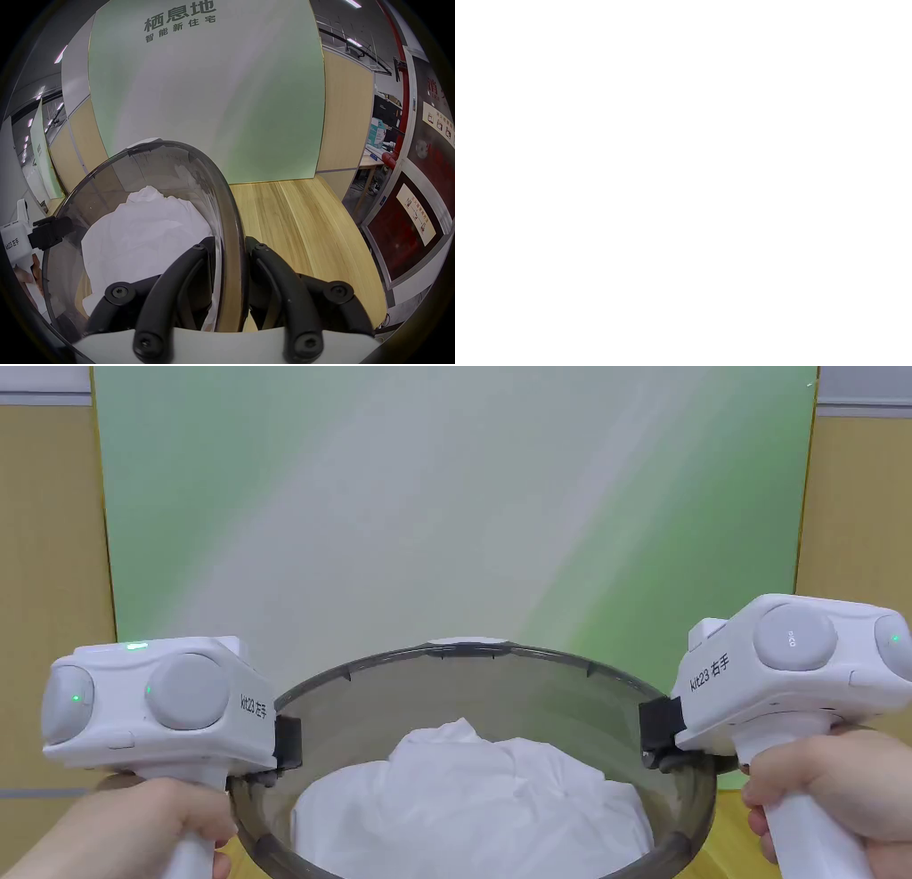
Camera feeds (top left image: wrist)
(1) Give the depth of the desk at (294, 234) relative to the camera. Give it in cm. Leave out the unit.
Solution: 40.7
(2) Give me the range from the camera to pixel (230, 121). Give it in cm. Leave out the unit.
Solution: 49.6
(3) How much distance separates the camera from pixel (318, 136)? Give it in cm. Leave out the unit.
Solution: 49.9
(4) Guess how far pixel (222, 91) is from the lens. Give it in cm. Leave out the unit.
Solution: 42.9
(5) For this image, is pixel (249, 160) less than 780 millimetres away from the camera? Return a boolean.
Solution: True
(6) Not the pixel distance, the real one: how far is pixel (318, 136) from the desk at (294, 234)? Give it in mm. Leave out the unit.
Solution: 439
